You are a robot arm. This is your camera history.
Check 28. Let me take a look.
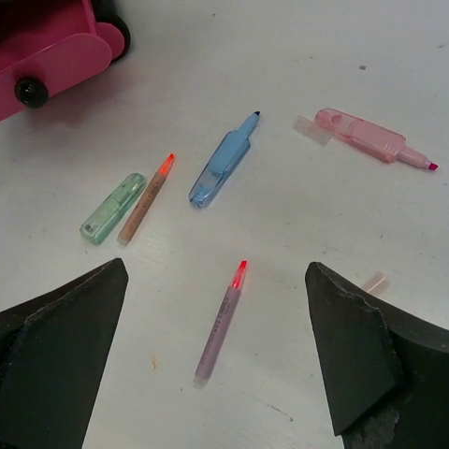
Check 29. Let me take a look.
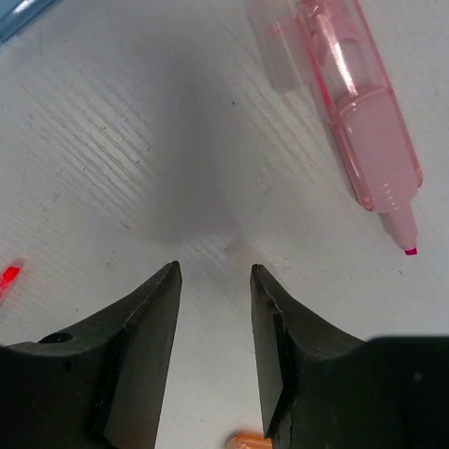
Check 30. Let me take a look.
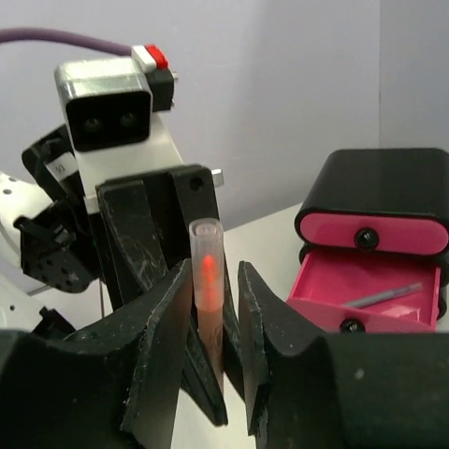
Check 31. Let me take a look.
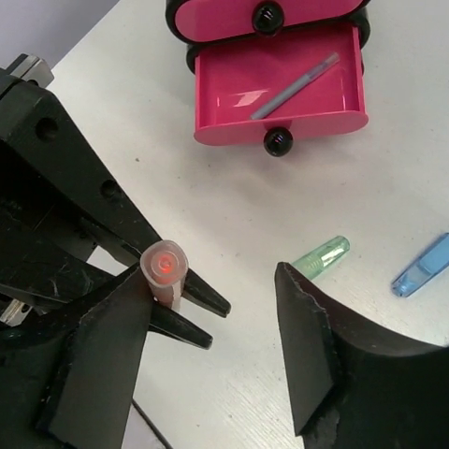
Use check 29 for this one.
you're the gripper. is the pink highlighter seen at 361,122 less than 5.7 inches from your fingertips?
yes
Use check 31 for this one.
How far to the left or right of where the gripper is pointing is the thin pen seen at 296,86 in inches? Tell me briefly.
Just about 3.0 inches right.
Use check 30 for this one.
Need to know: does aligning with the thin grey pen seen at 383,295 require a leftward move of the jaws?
no
